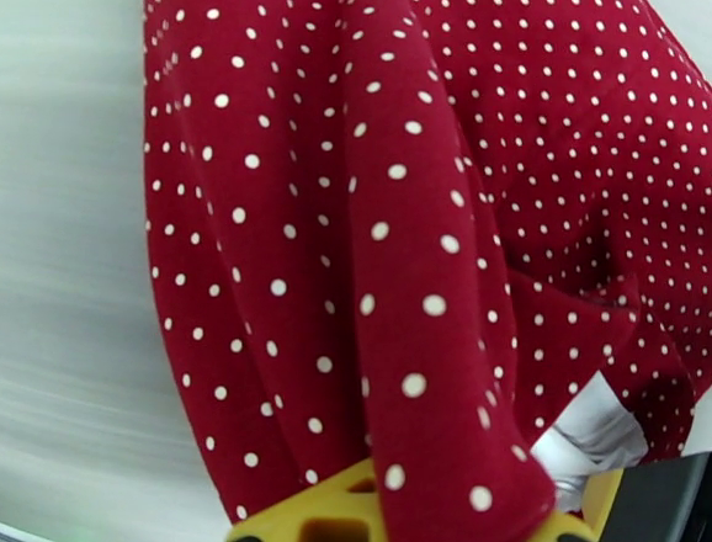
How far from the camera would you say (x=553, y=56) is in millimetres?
207

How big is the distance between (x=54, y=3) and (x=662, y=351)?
1.163 feet

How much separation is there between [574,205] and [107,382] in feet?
0.739

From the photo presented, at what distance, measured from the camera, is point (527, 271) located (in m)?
0.226

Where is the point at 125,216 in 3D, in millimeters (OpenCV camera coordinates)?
(-101, -22, 208)

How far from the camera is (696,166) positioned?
21.6cm

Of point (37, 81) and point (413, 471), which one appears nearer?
point (413, 471)

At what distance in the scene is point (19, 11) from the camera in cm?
20.0

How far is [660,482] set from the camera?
0.156 m

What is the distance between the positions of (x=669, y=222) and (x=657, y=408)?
0.095 metres

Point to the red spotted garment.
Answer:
(436,177)

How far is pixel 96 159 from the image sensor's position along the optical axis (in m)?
0.207

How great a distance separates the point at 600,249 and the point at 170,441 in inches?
8.61

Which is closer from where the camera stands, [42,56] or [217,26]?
[217,26]

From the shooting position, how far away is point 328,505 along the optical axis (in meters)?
0.073

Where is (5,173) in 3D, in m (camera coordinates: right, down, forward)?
(-0.166, -0.042, 0.196)

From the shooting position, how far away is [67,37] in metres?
0.206

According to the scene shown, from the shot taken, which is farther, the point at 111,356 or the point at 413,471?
the point at 111,356

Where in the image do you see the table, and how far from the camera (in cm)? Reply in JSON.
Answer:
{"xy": [5, 177], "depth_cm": 19.5}
